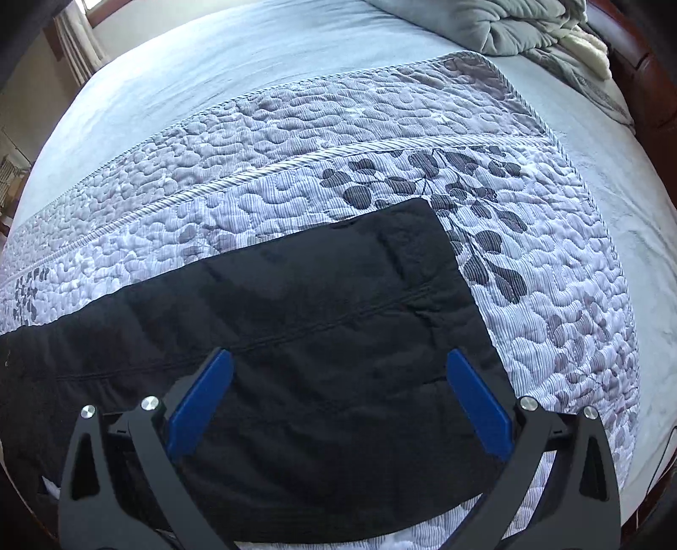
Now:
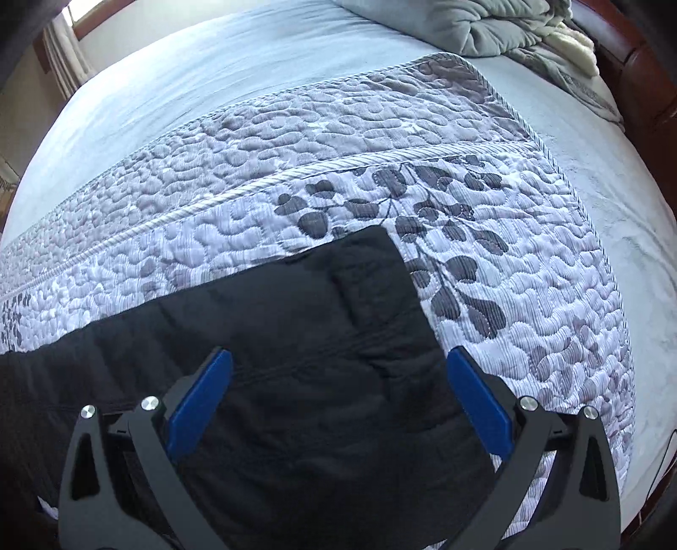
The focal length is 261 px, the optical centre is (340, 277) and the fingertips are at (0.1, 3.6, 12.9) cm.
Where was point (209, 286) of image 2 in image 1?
[256, 248]
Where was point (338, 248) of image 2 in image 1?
[385, 214]
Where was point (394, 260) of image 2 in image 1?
[437, 226]
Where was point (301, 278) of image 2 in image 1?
[352, 239]
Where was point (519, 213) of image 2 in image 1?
[536, 199]
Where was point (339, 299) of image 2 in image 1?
[388, 257]
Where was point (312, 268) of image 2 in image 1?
[362, 230]
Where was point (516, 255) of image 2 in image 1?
[533, 234]
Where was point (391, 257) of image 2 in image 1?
[434, 224]
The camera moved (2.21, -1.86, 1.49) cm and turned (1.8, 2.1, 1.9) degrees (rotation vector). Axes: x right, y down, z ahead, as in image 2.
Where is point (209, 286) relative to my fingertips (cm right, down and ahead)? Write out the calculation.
Match in image 1: (256, 248)
Lens distortion: too large to triangulate
Depth ≈ 14.1 cm
Right of the camera ≈ -7.8 cm
Down from the camera ≈ 0.5 cm
Offset = (right, down, depth) − fingertips = (-7.8, 0.5, 14.1) − (0.1, 3.6, 12.9) = (-7.9, -3.1, 1.2) cm
Between the fingers? no
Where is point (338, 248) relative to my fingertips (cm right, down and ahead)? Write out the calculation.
Match in image 1: (385, 214)
Lens distortion: small
With the camera's turn undone = (385, 214) rotated by (-1.8, -2.1, -1.9) degrees = (373, 222)
Parallax in x = 373 − 338 = 35 px
Pixels from centre = 373 − 340 = 33 px
Depth = (focal length × move right − pixels from centre × move ahead) / parallax = (261 × 2.21 − 33 × 1.49) / 35 = (576.81 − 49.17) / 35 = 527.64 / 35 = 15.1 cm
Right of the camera = (x − centre x) × depth / focal length = (338 − 340) × 15.1 / 261 = -0.1 cm
Down from the camera = (y − centre y) × depth / focal length = (248 − 277) × 15.1 / 261 = -1.7 cm
Offset = (right, down, depth) − fingertips = (-0.1, -1.7, 15.1) − (0.1, 3.6, 12.9) = (-0.2, -5.3, 2.2) cm
Between the fingers? no
